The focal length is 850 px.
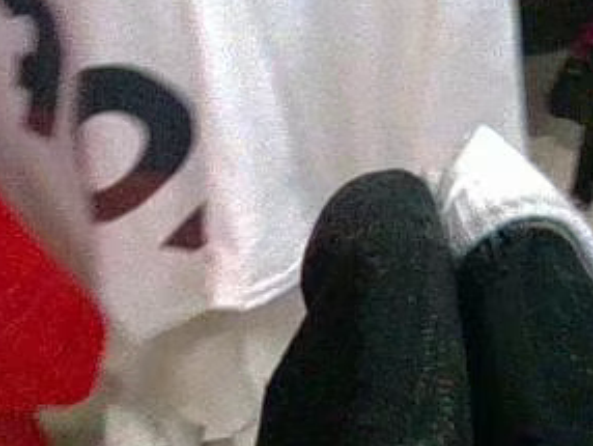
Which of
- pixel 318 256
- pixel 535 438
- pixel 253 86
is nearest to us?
pixel 535 438

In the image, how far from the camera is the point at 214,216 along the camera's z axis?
1.415ft

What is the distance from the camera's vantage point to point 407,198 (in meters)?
0.083

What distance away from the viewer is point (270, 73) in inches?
14.77

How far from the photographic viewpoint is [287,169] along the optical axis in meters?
0.398

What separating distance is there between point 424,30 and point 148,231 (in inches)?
7.03

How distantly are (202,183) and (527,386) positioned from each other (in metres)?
0.368

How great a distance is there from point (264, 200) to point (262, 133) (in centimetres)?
3.5

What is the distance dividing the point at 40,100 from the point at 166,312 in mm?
139

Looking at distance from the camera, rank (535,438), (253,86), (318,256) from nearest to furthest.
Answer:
(535,438)
(318,256)
(253,86)

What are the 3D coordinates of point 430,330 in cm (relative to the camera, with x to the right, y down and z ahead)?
(1.1, 0.8, 6.6)

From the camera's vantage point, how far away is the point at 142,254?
468mm

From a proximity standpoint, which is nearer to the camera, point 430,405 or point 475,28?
point 430,405

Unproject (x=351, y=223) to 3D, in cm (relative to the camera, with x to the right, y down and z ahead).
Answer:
(0.5, 0.0, 8.0)

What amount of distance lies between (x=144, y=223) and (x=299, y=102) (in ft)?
0.365

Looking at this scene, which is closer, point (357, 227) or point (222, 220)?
point (357, 227)

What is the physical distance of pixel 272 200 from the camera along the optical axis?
408 millimetres

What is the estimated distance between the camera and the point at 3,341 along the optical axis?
0.433 meters

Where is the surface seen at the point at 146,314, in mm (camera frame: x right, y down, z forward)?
(-86, 52, 503)

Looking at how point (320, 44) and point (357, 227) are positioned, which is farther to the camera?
point (320, 44)

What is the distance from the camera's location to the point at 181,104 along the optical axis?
398mm

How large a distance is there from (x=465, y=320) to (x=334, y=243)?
14 mm

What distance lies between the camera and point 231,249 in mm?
435
